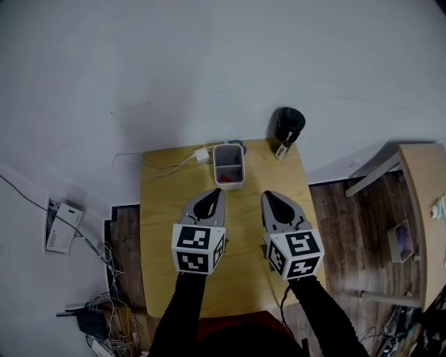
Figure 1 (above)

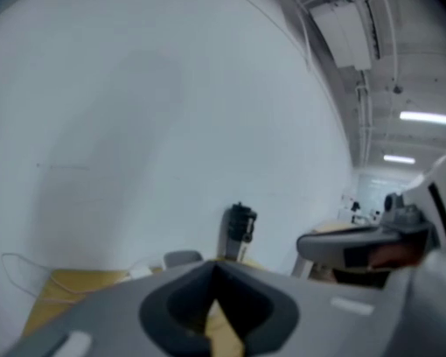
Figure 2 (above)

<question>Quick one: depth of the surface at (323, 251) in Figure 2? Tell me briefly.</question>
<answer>Depth: 100 millimeters.</answer>
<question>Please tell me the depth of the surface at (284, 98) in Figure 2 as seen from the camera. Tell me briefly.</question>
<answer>About 595 millimeters from the camera.</answer>
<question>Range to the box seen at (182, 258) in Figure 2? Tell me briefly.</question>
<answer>Roughly 249 millimeters from the viewpoint.</answer>
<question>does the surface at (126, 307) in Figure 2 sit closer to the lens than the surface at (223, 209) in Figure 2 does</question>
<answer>Yes.</answer>
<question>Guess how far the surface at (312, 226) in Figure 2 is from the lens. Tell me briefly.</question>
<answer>About 998 millimeters.</answer>
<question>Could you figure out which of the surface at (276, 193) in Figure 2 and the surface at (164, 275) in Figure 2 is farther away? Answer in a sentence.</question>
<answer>The surface at (276, 193) in Figure 2 is farther.</answer>
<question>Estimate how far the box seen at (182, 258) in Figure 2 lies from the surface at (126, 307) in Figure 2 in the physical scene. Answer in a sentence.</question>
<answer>It's about 263 millimeters.</answer>
